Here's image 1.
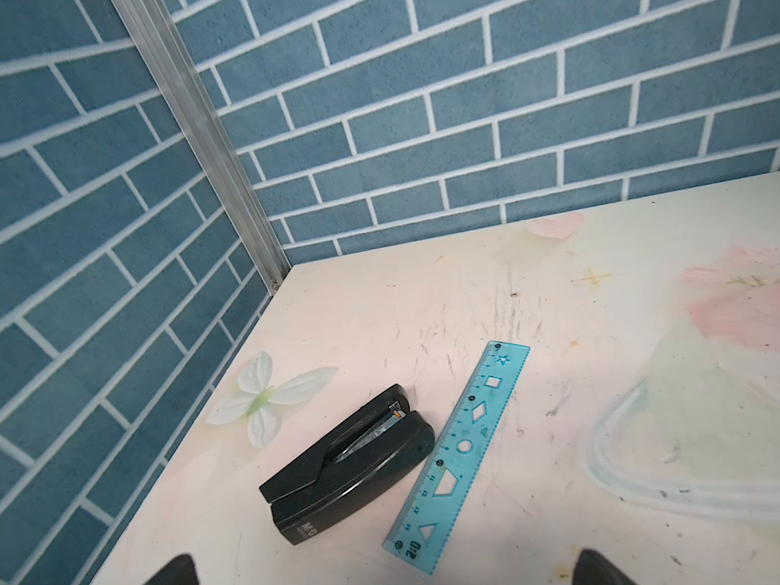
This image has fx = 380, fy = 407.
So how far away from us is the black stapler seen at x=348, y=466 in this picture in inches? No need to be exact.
About 9 inches
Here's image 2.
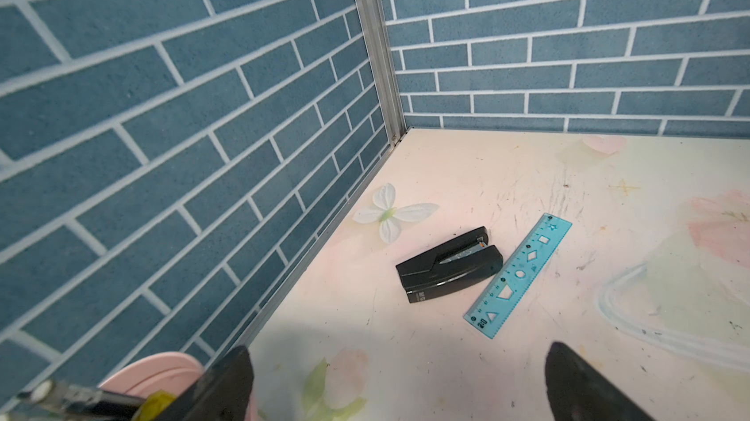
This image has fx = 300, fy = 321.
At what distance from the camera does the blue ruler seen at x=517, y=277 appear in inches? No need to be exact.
About 12 inches
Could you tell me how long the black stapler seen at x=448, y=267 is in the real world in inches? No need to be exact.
About 4 inches
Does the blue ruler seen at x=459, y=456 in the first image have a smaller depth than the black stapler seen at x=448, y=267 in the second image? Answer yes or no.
Yes
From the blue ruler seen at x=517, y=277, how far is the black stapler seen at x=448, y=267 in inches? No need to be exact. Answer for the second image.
About 3 inches
